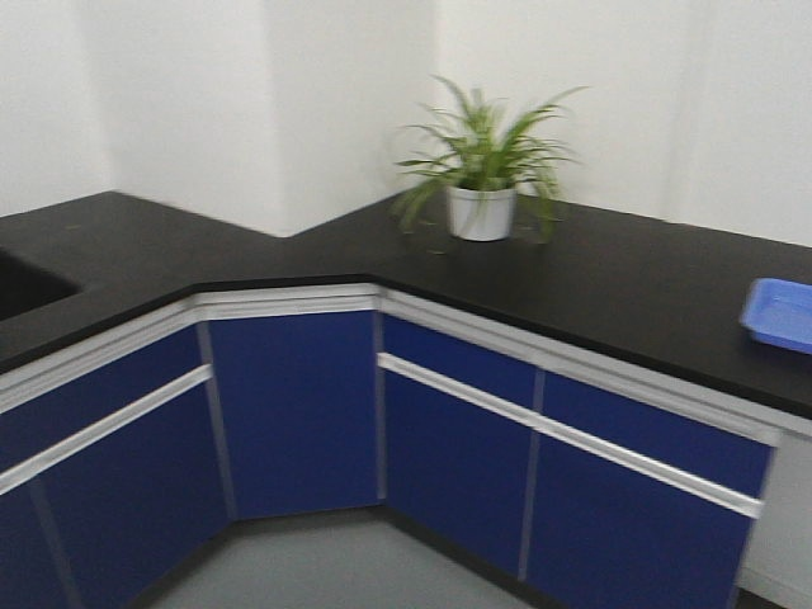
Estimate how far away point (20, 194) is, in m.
1.652
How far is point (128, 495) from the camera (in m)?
1.321
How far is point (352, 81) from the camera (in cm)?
157.4
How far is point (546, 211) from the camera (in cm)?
156.0
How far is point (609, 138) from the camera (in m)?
1.672
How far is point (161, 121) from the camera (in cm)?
167.1
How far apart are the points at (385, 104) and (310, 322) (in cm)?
68.1
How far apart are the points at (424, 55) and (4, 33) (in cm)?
107.5
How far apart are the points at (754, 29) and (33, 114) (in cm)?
176.1
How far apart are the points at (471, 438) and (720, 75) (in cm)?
102.4
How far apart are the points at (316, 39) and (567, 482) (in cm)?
112.6
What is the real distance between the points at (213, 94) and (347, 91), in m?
0.324
